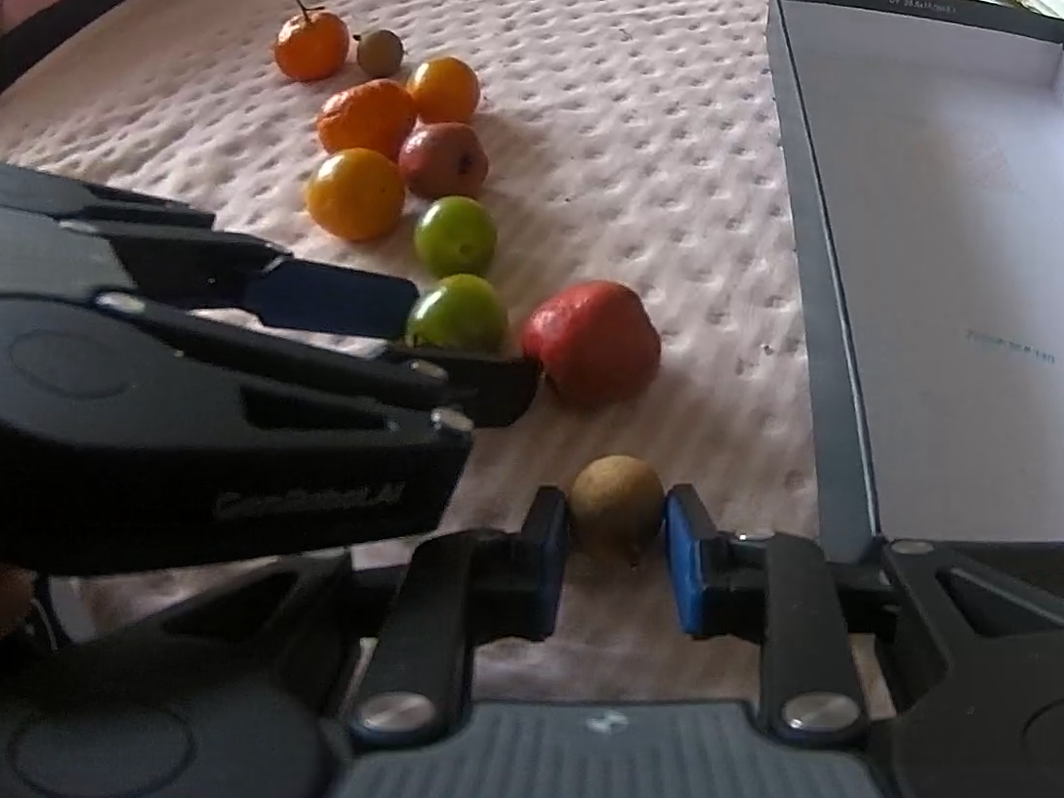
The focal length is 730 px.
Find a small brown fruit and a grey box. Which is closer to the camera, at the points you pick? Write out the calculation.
Small brown fruit: at (617, 508), depth ≈ 13.5 cm
Grey box: at (835, 352), depth ≈ 16.6 cm
Depths: 13.5 < 16.6
Closer to the camera: small brown fruit
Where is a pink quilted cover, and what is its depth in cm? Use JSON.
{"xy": [649, 49], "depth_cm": 34.9}
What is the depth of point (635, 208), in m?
0.258
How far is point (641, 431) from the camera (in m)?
0.192
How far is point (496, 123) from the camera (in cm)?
29.8
